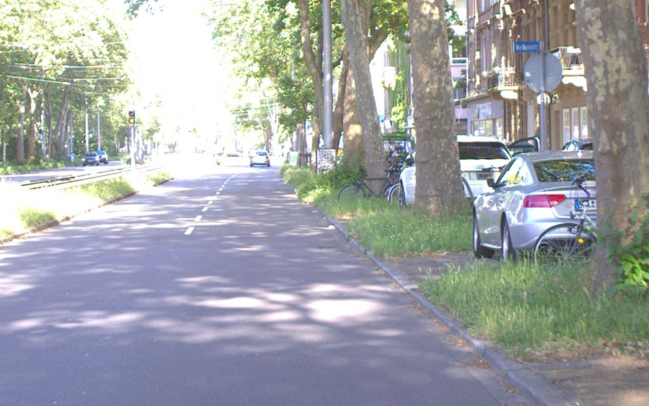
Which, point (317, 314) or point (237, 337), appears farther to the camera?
point (317, 314)

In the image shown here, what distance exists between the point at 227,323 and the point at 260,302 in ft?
6.93

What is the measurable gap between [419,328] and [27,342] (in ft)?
10.9

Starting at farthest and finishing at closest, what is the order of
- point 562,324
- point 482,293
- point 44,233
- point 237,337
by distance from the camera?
point 44,233 > point 482,293 > point 237,337 > point 562,324

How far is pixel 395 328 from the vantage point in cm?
1466

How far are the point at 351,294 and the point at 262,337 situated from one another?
13.7 feet

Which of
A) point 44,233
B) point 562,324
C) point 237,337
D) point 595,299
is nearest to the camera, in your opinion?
point 562,324

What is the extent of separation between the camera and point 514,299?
46.6 feet

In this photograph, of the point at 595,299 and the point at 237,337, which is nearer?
the point at 595,299

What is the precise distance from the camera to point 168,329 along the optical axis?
47.8 ft

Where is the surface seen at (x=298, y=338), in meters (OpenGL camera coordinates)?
(-0.21, -1.08, -14.02)

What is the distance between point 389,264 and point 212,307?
21.2 feet

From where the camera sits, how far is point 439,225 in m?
26.0

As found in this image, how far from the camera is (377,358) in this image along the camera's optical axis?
1238 centimetres

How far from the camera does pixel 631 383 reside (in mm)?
10459

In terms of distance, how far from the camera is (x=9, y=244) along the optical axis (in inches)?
1041

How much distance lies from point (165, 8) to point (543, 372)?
177ft

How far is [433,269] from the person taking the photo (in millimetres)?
20678

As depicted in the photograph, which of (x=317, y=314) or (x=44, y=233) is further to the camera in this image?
(x=44, y=233)

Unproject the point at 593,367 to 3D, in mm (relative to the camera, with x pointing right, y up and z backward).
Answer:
(1722, -1045, -11274)

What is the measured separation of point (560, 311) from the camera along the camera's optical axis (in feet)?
41.2

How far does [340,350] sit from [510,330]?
51.0 inches

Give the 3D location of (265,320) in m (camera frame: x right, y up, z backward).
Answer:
(-0.52, -1.03, -15.48)
